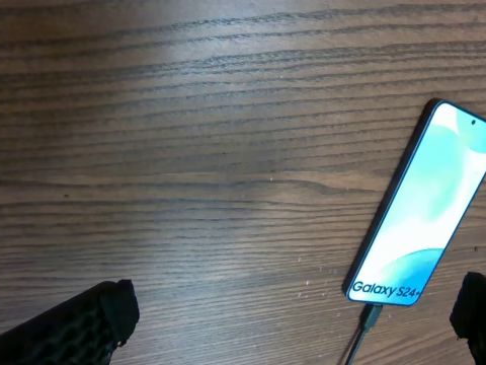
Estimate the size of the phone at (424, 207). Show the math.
Real size ≈ 15.6 cm
Opposite edges: (379, 303), (469, 113)
Apparent size = √((469 - 379)² + (303 - 113)²) = 210 px
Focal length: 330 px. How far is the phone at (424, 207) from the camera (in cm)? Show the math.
Distance = focal length × real size / apparent size = 330 × 15.6 / 210 = 24.5 cm
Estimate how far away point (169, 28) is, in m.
0.152
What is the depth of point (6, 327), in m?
0.176
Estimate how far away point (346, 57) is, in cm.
18.7
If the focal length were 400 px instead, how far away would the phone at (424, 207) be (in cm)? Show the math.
Distance = focal length × real size / apparent size = 400 × 15.6 / 210 = 29.7 cm
